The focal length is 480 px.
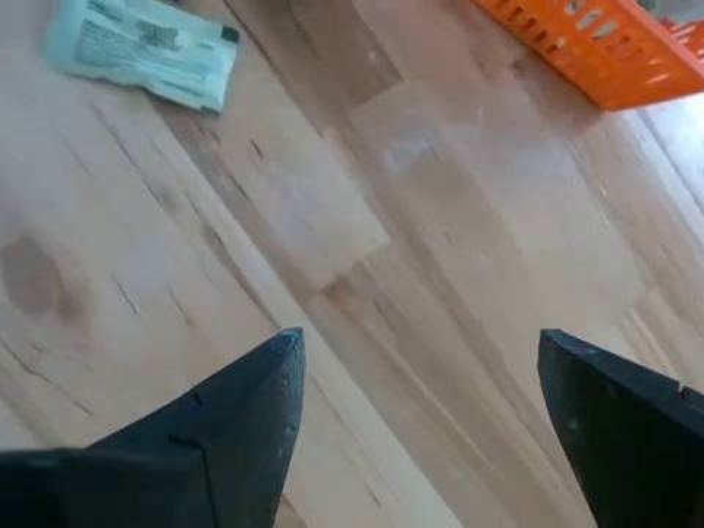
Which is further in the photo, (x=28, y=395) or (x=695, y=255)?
(x=695, y=255)

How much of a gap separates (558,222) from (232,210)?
133 millimetres

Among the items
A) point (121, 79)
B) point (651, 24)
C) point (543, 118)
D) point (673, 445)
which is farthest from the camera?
point (543, 118)

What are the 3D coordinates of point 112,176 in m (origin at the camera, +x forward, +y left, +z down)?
(0.172, 0.084, -0.031)

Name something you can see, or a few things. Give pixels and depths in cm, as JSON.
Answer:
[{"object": "bin", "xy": [640, 43], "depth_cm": 15.6}]

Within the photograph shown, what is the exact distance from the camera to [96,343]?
16.6 centimetres

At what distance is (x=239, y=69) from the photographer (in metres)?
0.183

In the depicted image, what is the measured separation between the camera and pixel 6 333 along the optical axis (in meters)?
0.162

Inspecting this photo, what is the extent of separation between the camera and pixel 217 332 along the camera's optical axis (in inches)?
6.81

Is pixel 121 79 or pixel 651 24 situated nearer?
pixel 651 24

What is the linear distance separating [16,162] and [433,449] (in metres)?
0.180

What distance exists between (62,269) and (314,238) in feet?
0.283

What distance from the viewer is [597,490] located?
0.266 feet

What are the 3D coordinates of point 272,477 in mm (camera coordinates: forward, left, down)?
(85, 14, 38)

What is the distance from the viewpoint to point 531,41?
0.643 feet

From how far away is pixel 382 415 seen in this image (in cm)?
18.0

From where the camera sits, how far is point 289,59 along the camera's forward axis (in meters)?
0.186

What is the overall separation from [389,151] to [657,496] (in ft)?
0.490
